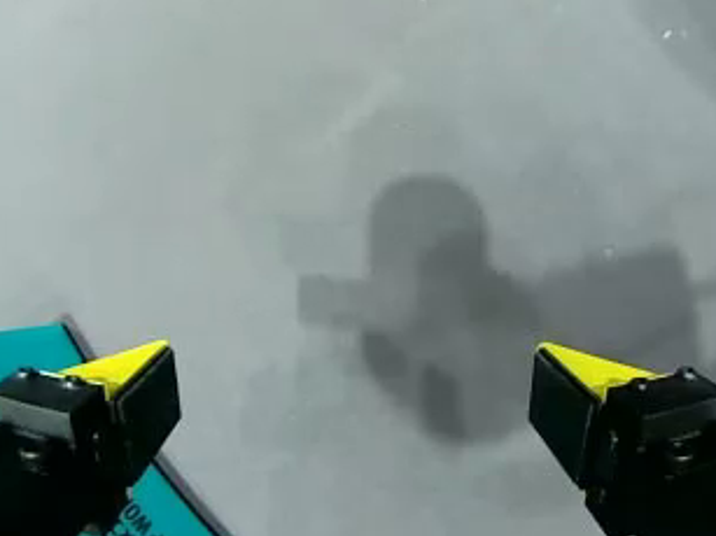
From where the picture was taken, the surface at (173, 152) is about 0.308 m away.
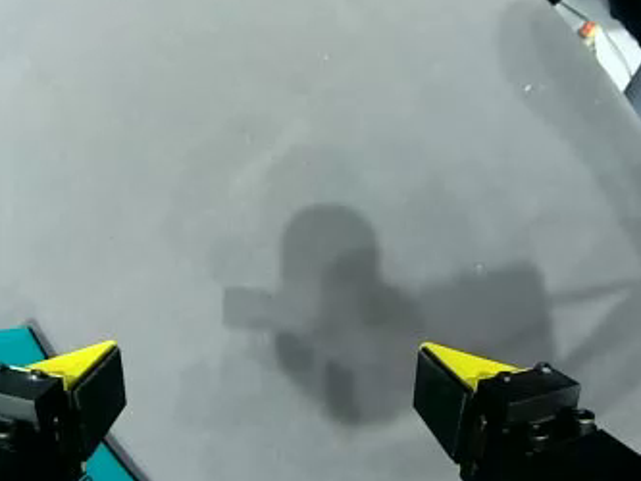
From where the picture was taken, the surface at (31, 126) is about 0.295 m away.
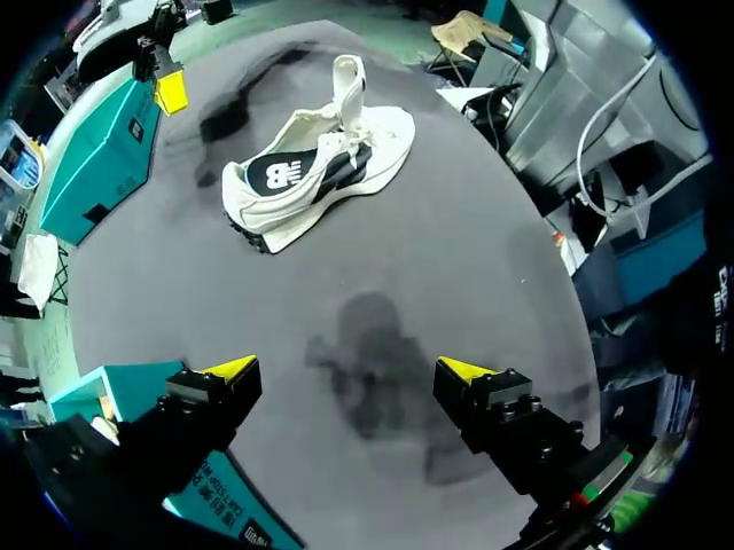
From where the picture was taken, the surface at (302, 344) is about 0.268 m away.
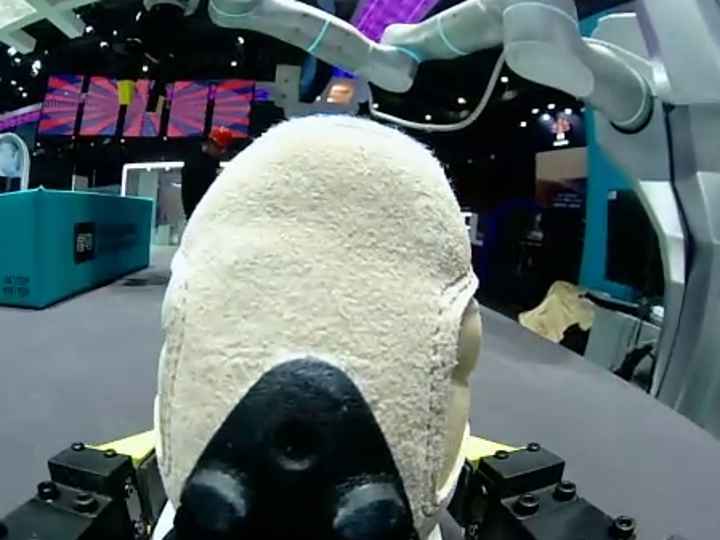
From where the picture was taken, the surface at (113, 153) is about 4.078 m away.
